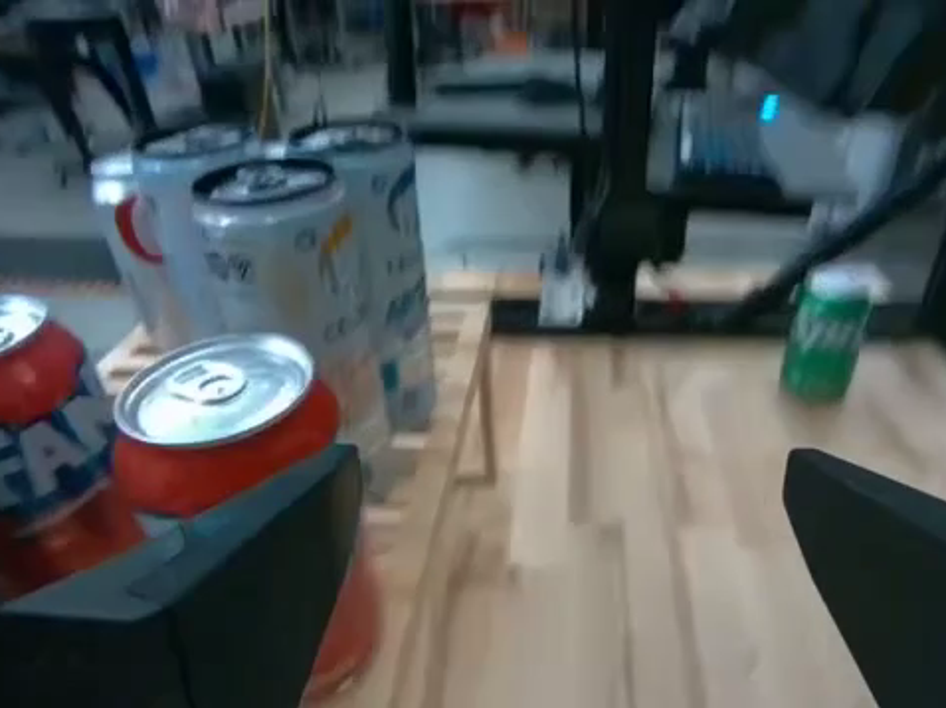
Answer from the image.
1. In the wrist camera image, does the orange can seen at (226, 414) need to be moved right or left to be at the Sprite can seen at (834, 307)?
right
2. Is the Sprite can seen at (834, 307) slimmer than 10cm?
yes
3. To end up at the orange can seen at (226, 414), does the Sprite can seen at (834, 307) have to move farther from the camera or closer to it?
closer
